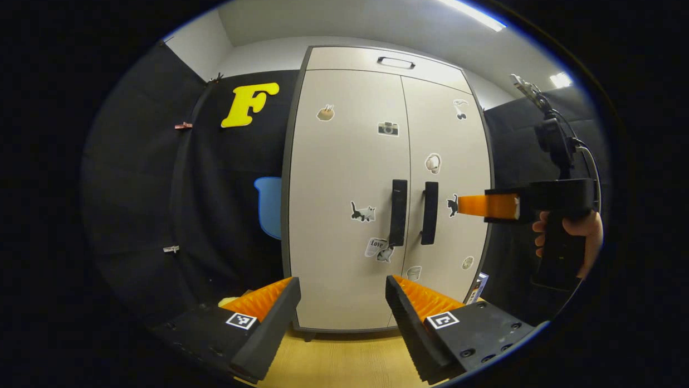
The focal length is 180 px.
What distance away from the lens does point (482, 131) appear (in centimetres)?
37.0

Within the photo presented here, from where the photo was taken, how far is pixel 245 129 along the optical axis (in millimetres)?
724

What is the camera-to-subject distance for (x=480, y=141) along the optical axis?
0.371 metres

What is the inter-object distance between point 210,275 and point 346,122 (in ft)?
3.451

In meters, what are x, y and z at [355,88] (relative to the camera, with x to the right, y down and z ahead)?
(0.029, -0.294, 0.369)

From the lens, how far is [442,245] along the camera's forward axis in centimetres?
37.5

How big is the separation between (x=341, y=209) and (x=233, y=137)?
732mm

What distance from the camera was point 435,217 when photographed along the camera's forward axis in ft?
1.078

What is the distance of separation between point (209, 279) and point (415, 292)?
3.555 feet

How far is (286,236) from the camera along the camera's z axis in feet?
1.178

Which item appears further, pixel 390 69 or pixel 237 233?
pixel 237 233

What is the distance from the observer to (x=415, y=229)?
374mm

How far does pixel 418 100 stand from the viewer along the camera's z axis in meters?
0.372

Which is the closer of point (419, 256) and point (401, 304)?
point (401, 304)

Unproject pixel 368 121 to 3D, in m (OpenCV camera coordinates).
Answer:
(0.055, -0.186, 0.369)

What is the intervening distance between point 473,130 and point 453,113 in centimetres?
7.9

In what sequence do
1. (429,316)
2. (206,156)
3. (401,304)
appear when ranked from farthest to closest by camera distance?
1. (206,156)
2. (401,304)
3. (429,316)
